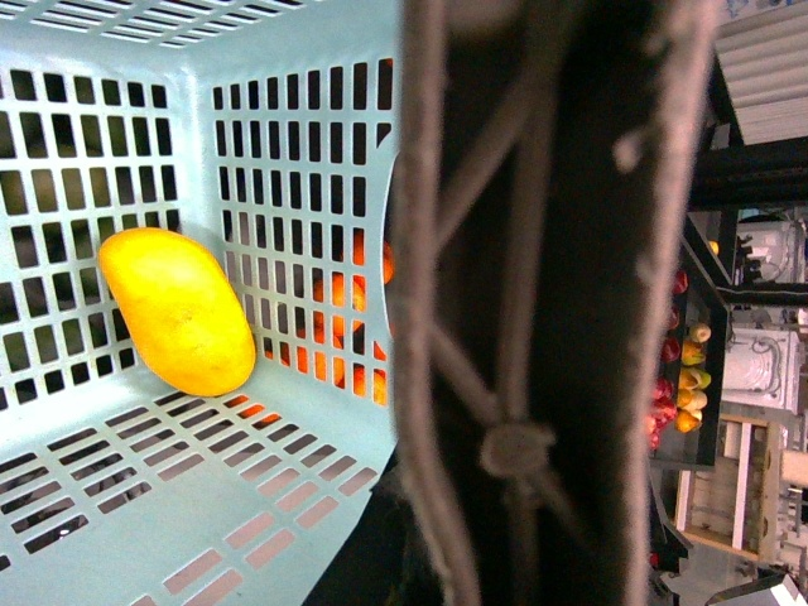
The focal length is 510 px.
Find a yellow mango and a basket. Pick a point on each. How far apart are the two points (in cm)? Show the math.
Yellow mango: pixel (181, 308), depth ~ 27.3 cm
Basket: pixel (225, 123), depth ~ 28.4 cm
Difference in the image plane ~ 10.7 cm
Depth difference = 28.4 - 27.3 = 1.1 cm
Straight-line distance = sqrt(difference in the image plane**2 + depth difference**2) = sqrt(10.7**2 + 1.1**2) = 10.8 cm
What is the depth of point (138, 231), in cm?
26.7
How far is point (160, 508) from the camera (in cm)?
23.2
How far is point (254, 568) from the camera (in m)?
0.205
